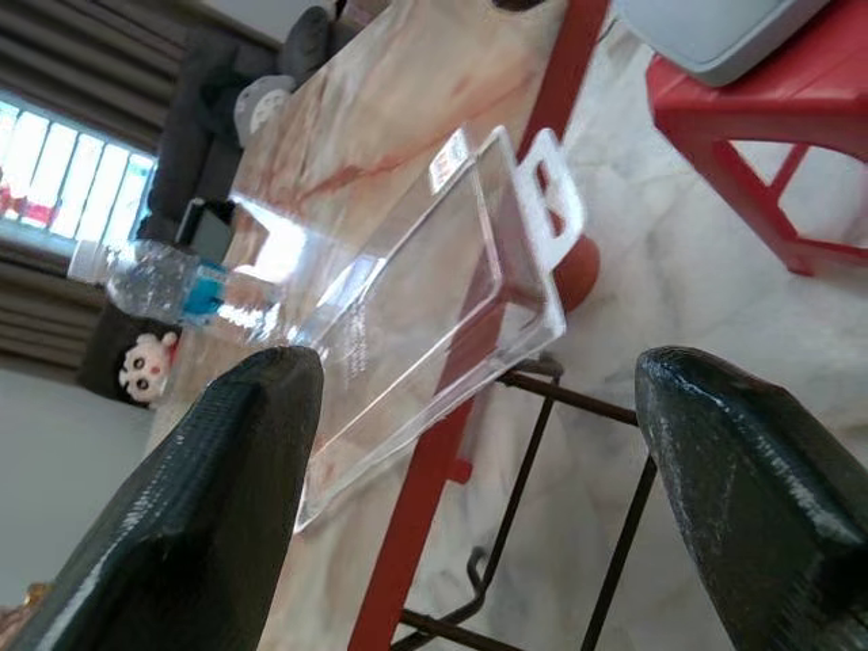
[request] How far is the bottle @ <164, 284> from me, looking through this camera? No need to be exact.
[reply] 38 cm
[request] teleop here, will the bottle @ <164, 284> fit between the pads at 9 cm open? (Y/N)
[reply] Y
